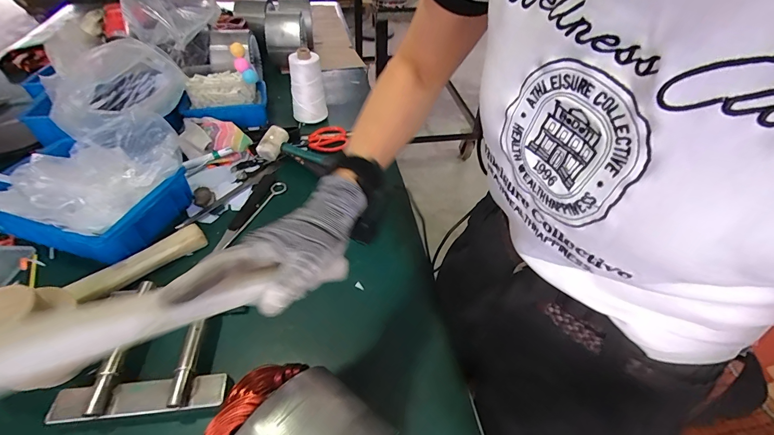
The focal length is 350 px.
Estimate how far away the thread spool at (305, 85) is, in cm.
89.6
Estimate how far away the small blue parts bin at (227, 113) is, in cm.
87.4
